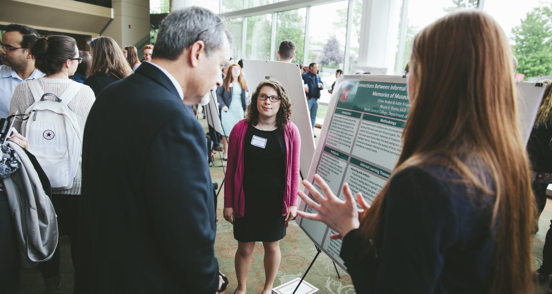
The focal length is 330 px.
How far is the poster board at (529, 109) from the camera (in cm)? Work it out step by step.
Opposite edges: (525, 81), (525, 145)
True span ≈ 24.1 cm
Span in pixels = 145 - 81 = 64 px
Depth = focal length · true span / span in pixels = 330 · 24.1 / 64 = 124.3 cm
